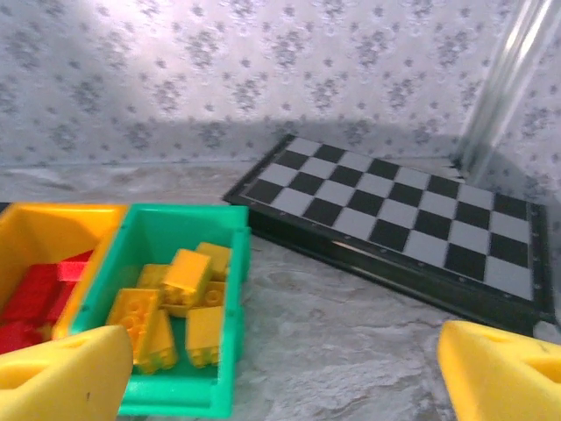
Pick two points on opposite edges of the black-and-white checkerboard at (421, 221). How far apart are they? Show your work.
True size ≈ 34.3 cm
Edges: (253, 172), (543, 257)
Size in the image = √((543 − 253)² + (257 − 172)²) = 302 px
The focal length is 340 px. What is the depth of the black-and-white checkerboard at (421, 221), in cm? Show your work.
Depth = focal length × true size ÷ size in the image = 340 × 34.3 ÷ 302 = 38.6 cm
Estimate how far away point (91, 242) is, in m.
0.374
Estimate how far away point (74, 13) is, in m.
0.423
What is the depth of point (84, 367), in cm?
7.3
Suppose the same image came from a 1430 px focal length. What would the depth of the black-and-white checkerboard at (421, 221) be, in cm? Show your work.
Depth = focal length × true size ÷ size in the image = 1430 × 34.3 ÷ 302 = 162.4 cm
